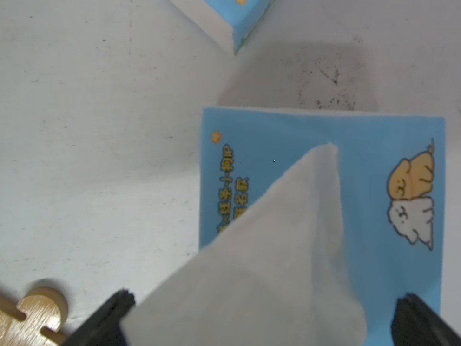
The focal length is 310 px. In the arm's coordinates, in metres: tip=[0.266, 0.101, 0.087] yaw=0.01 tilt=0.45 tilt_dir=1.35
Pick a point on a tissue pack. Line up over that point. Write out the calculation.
Tissue pack: at (385, 150)
Going straight down, the gripper lands at: (243, 223)
Offset right in the picture ≈ 0.049 m
Offset up in the picture ≈ 0.044 m
Picture right, in the arm's axes = (cos(yaw), sin(yaw)) = (cos(0.01), sin(0.01)) = (1.000, 0.010)
Picture up, in the arm's axes = (-sin(yaw), cos(yaw)) = (-0.010, 1.000)
Move = offset right · picture right + offset up · picture up = 0.049 · (1.000, 0.010) + 0.044 · (-0.010, 1.000) = (0.049, 0.044) m
Target = tip + move = (0.266, 0.101) + (0.049, 0.044) = (0.315, 0.145) m
Length of the move = √(0.049² + 0.044²) = 0.066 m
Lined up already (within 0.02 m)? 0.066 ≥ 0.02, so no
